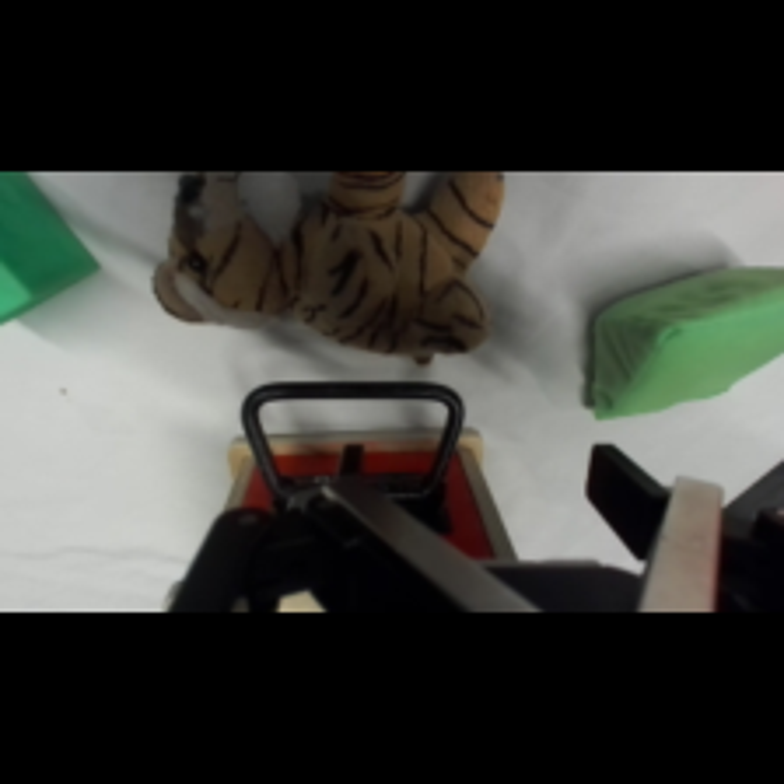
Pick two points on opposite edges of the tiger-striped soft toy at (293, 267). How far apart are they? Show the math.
Actual span ~ 13.7 cm
Endpoints: (159, 267), (467, 267)
Span in pixels = 467 - 159 = 308 px
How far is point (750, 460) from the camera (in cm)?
29.7
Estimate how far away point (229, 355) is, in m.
0.23
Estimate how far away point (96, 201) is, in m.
0.20
